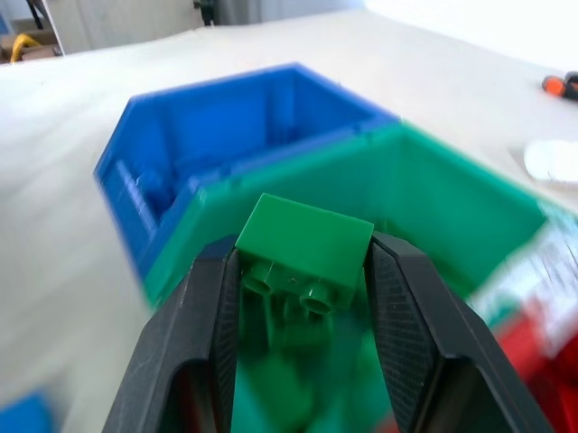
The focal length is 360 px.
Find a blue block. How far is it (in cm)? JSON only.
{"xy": [185, 139], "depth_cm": 28.0}
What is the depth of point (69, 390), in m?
0.182
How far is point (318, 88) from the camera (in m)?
0.284
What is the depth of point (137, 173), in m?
0.262
